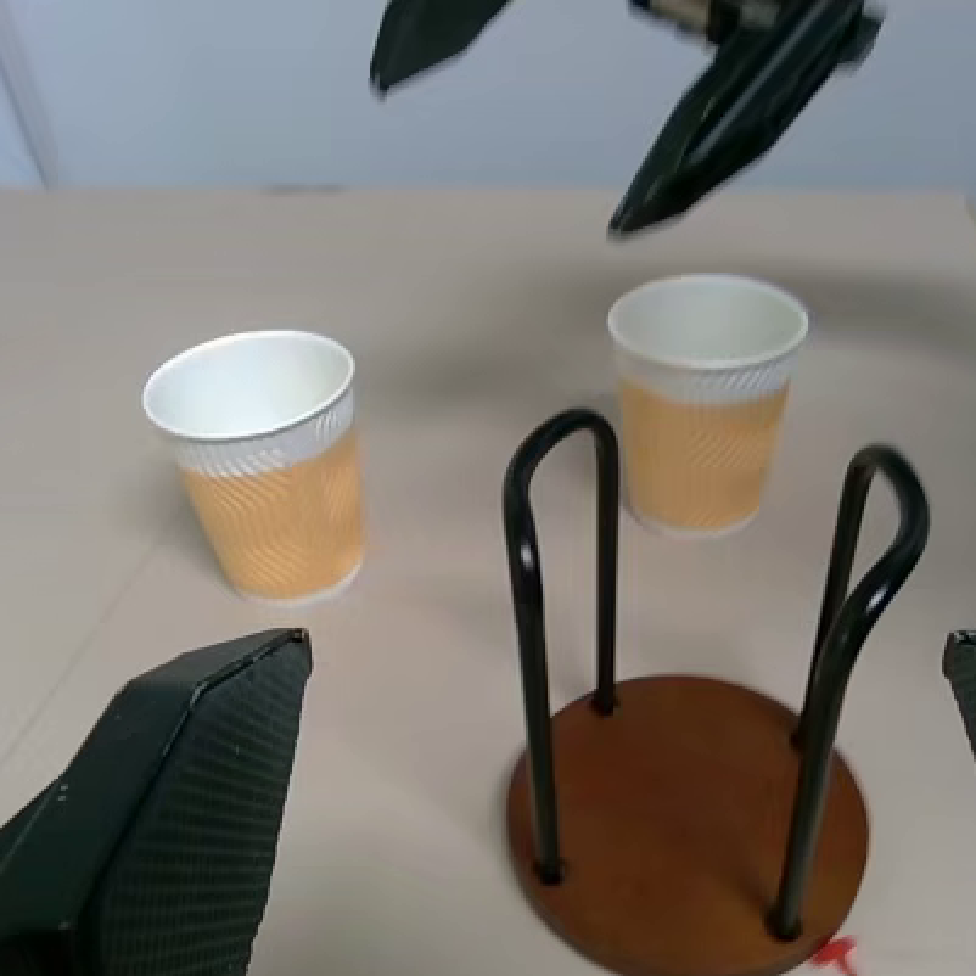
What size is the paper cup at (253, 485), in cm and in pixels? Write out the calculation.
Actual span ≈ 10.3 cm
Edge pixels: (247, 335), (259, 595)
Span in the image = √((259 - 247)² + (595 - 335)²) = 260 px
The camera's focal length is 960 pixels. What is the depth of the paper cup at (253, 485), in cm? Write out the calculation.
Distance = focal length × actual span / span in the image = 960 × 10.3 / 260 = 38.0 cm
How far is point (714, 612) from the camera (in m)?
0.36
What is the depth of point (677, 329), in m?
0.40
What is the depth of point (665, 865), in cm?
27.2
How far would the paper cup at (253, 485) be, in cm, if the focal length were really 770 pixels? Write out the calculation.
Distance = focal length × actual span / span in the image = 770 × 10.3 / 260 = 30.5 cm
